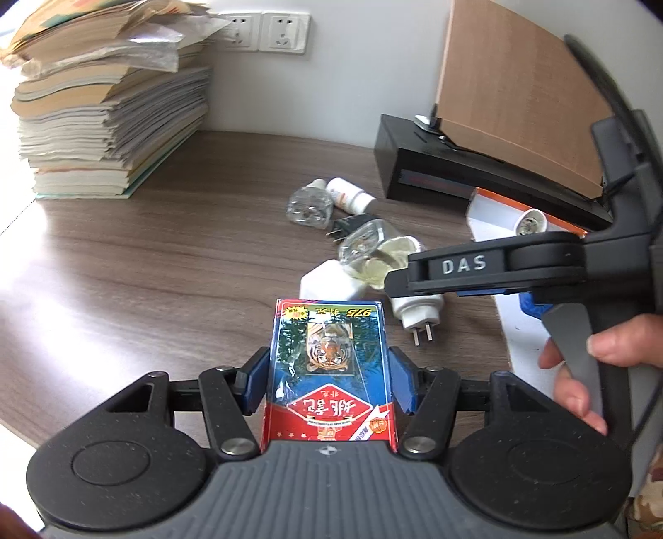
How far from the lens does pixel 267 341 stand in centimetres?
22.2

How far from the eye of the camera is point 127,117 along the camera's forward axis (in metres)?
0.272

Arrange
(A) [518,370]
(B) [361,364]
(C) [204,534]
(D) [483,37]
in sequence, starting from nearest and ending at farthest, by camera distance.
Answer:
1. (C) [204,534]
2. (B) [361,364]
3. (A) [518,370]
4. (D) [483,37]

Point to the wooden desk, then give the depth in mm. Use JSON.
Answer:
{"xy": [145, 269], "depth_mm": 251}

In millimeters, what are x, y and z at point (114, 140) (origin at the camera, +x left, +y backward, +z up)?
(250, -265, 166)

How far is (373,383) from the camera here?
0.436 ft

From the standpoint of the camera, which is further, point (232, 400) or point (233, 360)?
point (233, 360)

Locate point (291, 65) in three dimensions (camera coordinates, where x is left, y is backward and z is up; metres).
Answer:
(0.072, -0.456, 0.397)

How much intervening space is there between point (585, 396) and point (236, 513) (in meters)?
0.164

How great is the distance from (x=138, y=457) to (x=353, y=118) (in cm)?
59.8

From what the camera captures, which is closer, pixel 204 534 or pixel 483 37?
pixel 204 534

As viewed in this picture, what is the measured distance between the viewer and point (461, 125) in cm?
38.2

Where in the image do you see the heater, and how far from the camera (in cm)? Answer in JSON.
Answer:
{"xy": [414, 309], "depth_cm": 22.3}

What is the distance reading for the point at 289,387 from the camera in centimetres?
13.1

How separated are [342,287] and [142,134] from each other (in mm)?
338

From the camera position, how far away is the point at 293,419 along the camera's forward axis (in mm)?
121

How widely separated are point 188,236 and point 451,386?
28.8 centimetres

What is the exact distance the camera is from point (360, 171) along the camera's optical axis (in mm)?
466

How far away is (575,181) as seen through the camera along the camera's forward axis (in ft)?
1.341
